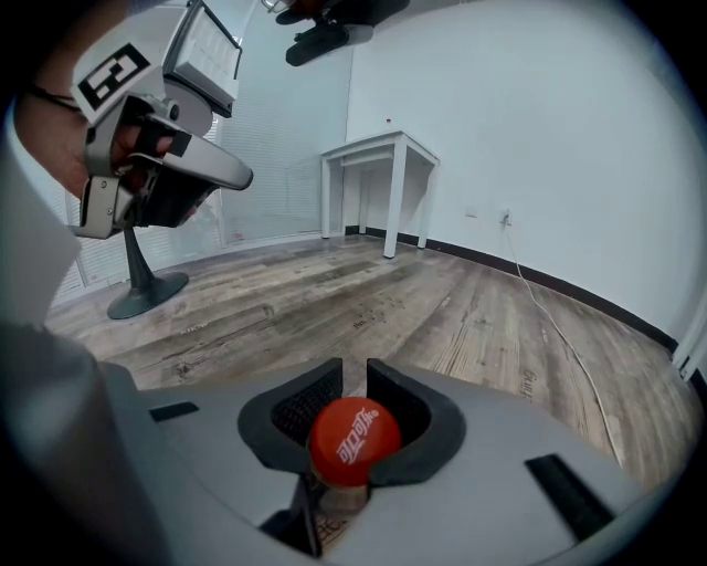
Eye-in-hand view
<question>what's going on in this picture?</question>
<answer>a gripper is holding something with a round red cap in a room with a wood-look floor and a white table by the wall, while a hand holds another gripper device on the left.</answer>
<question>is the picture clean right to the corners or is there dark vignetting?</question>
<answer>dark vignetting at the corners</answer>
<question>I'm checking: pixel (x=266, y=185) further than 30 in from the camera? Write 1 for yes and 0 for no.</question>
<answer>1</answer>
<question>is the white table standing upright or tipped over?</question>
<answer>standing upright</answer>
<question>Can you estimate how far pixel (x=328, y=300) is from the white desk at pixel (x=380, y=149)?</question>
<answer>38 in</answer>
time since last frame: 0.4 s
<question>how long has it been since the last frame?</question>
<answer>0.4 s</answer>
